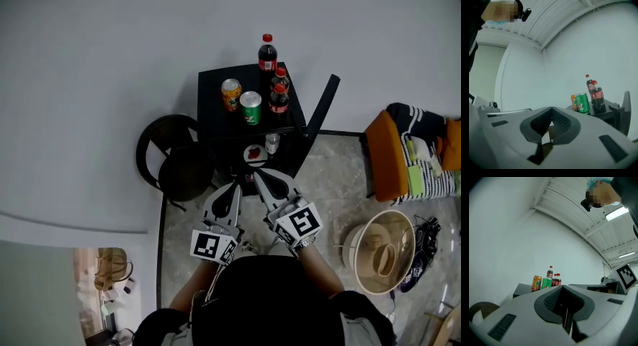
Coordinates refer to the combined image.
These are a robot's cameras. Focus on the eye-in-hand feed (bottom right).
> Which sits in front relative to the camera, the spot at pixel (543, 220) or the green can at (546, 283)?
A: the spot at pixel (543, 220) B: the green can at (546, 283)
B
> Is the spot at pixel (528, 270) nearer to the camera than the spot at pixel (580, 248), or the other way round?
A: the spot at pixel (580, 248) B: the spot at pixel (528, 270)
B
> Find the real distance, not the image one, between the spot at pixel (566, 272) and the green can at (546, 283).
A: 40.3 cm B: 77.3 cm C: 148.3 cm
B
> Which one's further back, the spot at pixel (592, 234) or the spot at pixel (532, 239)?
A: the spot at pixel (592, 234) B: the spot at pixel (532, 239)
A
> Camera-to-spot at pixel (566, 272) range?
A: 178.7 cm B: 101.5 cm
B
> In this picture, how far from the camera is the spot at pixel (592, 243)?
A: 236.5 cm B: 161.3 cm
B
